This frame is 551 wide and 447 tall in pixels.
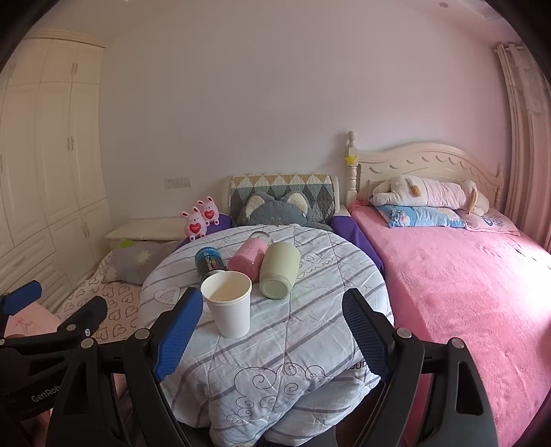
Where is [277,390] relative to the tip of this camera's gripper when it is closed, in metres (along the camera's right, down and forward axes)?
(0.007, 0.177, 0.109)

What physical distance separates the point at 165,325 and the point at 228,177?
1425mm

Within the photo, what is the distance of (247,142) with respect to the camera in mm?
1371

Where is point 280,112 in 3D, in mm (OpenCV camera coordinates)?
(63, -830, 1258)

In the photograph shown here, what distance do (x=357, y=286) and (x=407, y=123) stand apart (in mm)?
1425

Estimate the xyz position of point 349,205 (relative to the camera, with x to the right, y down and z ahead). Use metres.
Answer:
(0.530, -0.208, 1.372)

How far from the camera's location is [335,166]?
136.0 cm

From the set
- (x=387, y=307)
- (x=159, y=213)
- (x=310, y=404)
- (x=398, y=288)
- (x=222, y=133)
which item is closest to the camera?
(x=310, y=404)

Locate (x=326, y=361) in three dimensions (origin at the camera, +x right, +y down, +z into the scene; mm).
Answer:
(79, 178, 256)

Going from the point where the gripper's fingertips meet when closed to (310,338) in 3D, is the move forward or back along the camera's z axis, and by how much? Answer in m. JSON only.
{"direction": "forward", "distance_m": 0.161}

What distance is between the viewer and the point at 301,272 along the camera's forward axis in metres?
0.466

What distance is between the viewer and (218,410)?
0.232 m

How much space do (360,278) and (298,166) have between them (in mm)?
1125

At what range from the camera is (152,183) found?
1.576 meters

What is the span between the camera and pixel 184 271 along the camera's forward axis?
479mm

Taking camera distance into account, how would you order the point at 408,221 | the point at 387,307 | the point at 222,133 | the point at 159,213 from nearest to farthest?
the point at 387,307, the point at 408,221, the point at 222,133, the point at 159,213

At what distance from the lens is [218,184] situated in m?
1.518

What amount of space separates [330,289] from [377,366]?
34.6 cm

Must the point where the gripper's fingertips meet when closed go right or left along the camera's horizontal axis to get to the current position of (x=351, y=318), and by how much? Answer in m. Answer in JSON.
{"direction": "right", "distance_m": 0.041}

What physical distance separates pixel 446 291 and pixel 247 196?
1166 millimetres

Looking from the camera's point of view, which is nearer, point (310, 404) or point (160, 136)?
point (310, 404)

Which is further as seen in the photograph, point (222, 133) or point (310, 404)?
point (222, 133)

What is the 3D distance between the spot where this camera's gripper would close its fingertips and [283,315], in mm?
239

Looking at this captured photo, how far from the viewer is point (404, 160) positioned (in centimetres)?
121.7

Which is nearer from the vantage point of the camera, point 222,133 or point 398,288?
point 398,288

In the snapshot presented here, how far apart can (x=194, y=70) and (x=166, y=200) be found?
1.097m

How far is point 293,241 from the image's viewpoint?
0.617 metres
